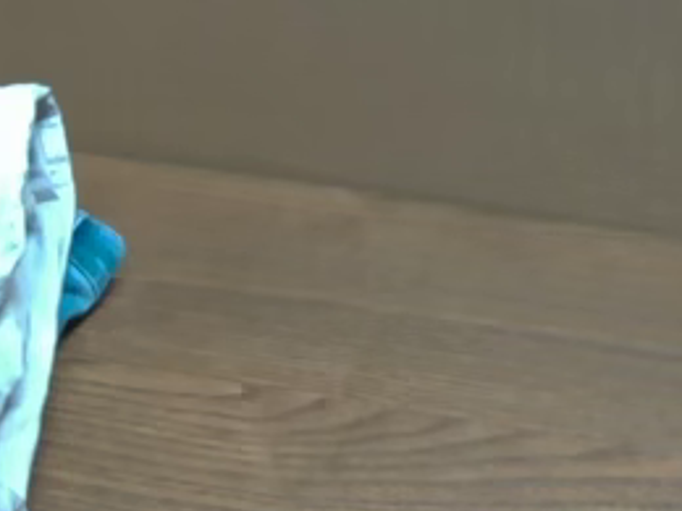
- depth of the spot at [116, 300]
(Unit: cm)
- 46.3cm
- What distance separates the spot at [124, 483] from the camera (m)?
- 0.341m
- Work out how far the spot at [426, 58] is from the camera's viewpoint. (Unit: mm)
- 582mm
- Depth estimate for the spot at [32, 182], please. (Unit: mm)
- 435mm
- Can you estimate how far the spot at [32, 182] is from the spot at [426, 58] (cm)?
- 27.7cm
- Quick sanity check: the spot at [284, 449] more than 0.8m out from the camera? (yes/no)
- No
